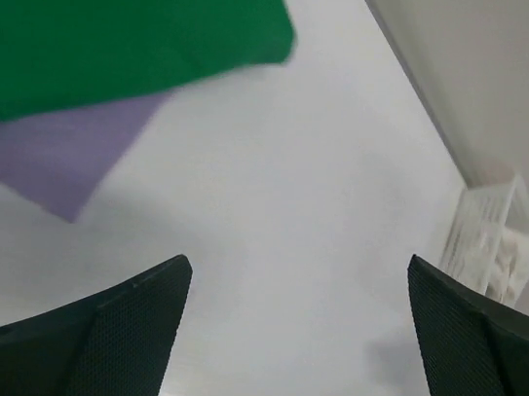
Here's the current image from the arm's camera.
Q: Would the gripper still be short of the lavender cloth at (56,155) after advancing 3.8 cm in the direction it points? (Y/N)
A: Y
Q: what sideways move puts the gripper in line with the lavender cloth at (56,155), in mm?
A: I need to move sideways to line up with the lavender cloth at (56,155), and the move is 150 mm to the left.
